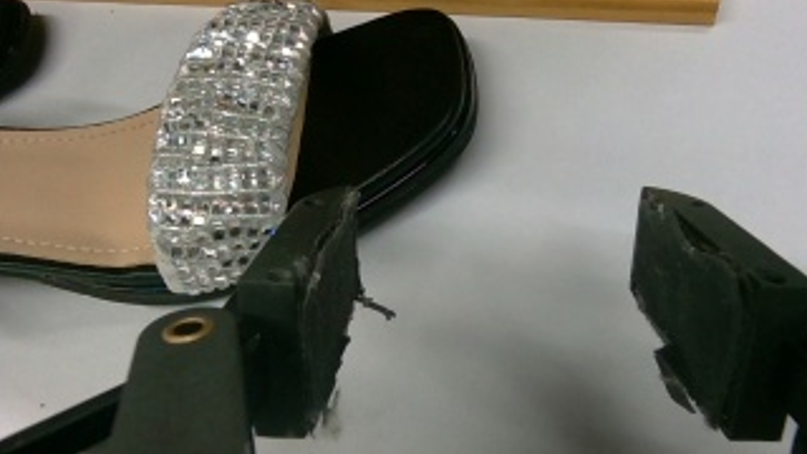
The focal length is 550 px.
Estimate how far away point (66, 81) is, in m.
0.235
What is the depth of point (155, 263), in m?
0.140
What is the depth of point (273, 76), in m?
0.137
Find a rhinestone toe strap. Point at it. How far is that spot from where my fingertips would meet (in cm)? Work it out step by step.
Where the fingertips would meet: at (491, 223), depth ~ 11.2 cm
Rhinestone toe strap: at (220, 160), depth ~ 12.5 cm
Ahead = object depth - fingertip depth = 12.5 - 11.2 = 1.3 cm
Right of the fingertips ~ -6.1 cm
Down from the fingertips ~ -1.4 cm
Straight-line distance = sqrt(ahead**2 + right**2 + down**2) = sqrt(1.3**2 + (-6.1)**2 + (-1.4)**2) = 6.4 cm
